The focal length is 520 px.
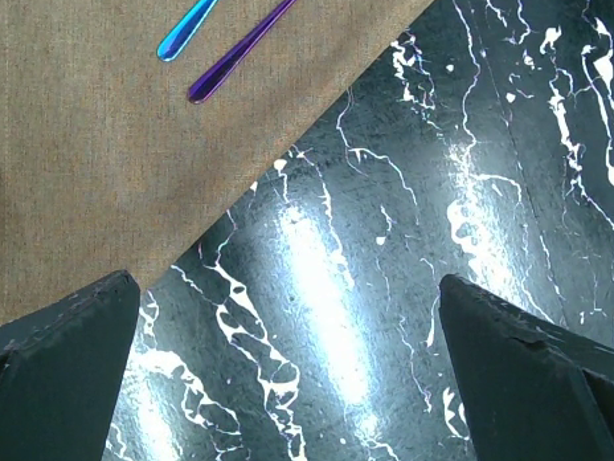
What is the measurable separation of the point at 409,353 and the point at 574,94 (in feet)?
0.716

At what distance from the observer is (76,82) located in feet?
0.973

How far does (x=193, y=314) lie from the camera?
0.317 m

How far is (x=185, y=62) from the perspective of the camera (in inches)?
12.15

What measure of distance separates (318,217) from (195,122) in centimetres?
9.7

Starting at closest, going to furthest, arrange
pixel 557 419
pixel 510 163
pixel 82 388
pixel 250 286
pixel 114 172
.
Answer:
pixel 557 419 → pixel 82 388 → pixel 114 172 → pixel 250 286 → pixel 510 163

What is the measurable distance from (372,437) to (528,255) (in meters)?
0.165

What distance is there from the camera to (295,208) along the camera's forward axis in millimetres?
328

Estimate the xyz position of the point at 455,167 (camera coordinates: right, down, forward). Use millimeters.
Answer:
(101, -43, 350)

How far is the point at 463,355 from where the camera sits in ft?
0.432

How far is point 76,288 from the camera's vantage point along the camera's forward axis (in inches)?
11.72

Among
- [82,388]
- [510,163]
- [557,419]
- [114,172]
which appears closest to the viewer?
[557,419]

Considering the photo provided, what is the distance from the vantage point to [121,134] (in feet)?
0.992

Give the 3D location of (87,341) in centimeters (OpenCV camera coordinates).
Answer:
(-4.7, 2.4, 11.0)

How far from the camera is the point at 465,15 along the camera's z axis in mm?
348

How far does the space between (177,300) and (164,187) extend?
6.9 centimetres

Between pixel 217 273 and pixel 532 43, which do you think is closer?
pixel 217 273

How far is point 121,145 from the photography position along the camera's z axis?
11.90 inches

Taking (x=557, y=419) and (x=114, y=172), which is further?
(x=114, y=172)

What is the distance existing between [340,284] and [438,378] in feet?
0.312

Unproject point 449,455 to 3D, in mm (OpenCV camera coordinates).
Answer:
(97, 153, 356)

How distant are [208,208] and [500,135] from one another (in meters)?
0.206

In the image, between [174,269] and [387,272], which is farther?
[387,272]
